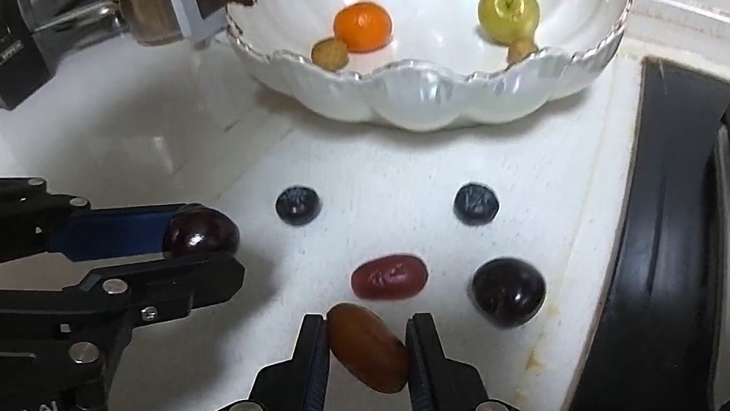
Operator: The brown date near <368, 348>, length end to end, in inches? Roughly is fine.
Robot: 1
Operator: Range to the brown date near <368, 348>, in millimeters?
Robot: 111
